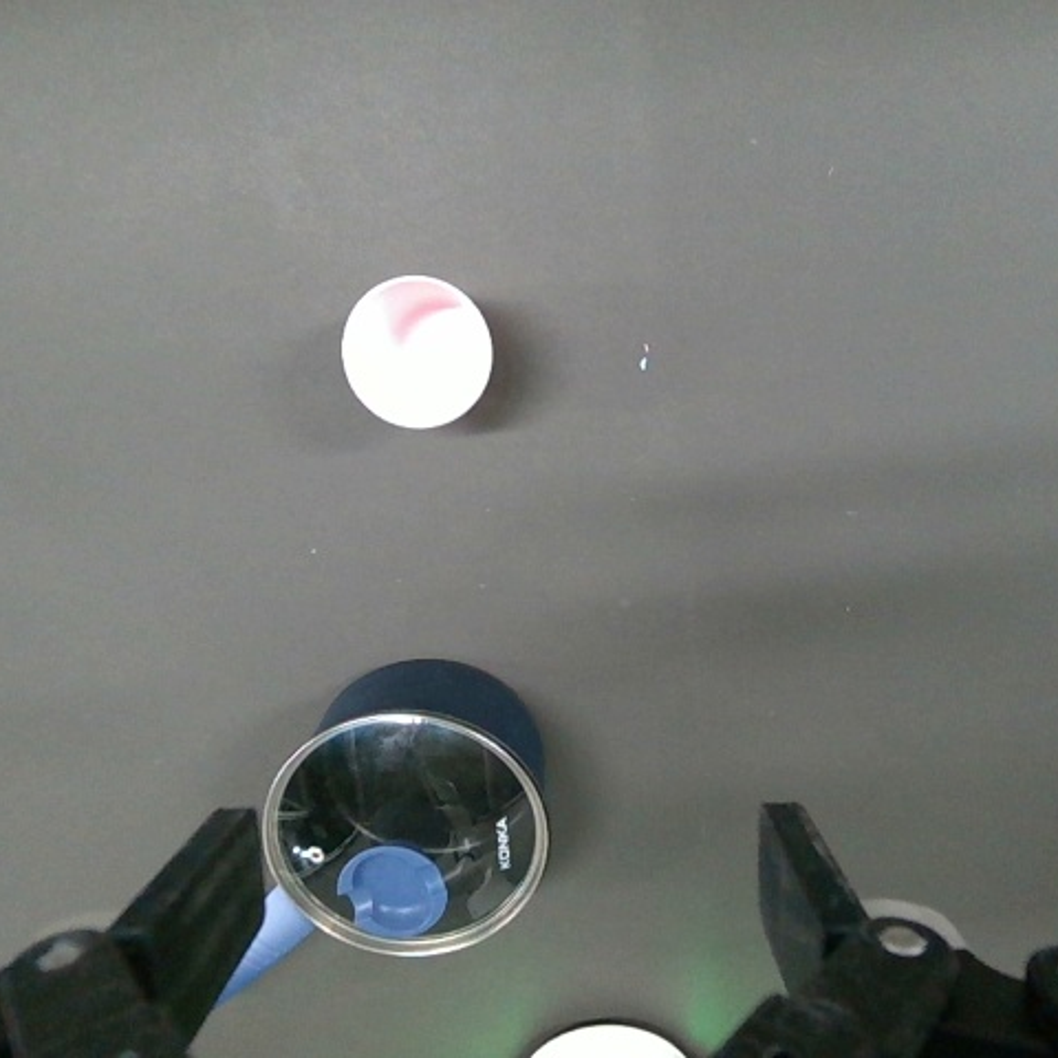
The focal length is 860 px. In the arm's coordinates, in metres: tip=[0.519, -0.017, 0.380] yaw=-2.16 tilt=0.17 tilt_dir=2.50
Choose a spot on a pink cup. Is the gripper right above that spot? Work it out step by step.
Pink cup: pixel (419, 347)
Where the gripper would land: (555, 479)
Offset right in the picture ≈ -0.070 m
Offset up in the picture ≈ 0.085 m
Picture right, in the arm's axes = (cos(yaw), sin(yaw)) = (cos(-2.16), sin(-2.16)) = (-0.556, -0.831)
Picture up, in the arm's axes = (-sin(yaw), cos(yaw)) = (0.831, -0.556)
Move = offset right × picture right + offset up × picture up = -0.070 × (-0.556, -0.831) + 0.085 × (0.831, -0.556) = (0.110, 0.011) m
New position = tip + move = (0.519, -0.017) + (0.110, 0.011) = (0.629, -0.006) m
Length of the move = √(0.110² + 0.011²) = 0.111 m
Lined up (within 0.02 m)? 0.111 ≥ 0.02, so no
